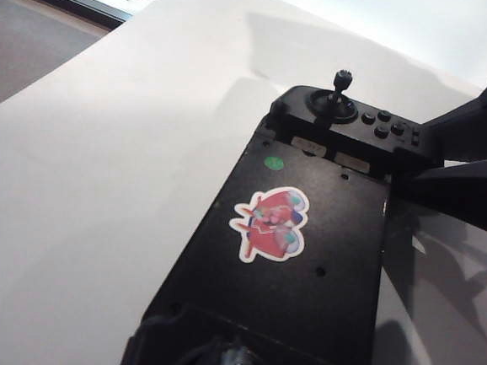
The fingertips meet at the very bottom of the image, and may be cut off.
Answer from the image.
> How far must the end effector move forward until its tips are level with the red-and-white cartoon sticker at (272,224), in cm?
7.7 cm
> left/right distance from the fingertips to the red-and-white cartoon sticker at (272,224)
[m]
right 0.013 m
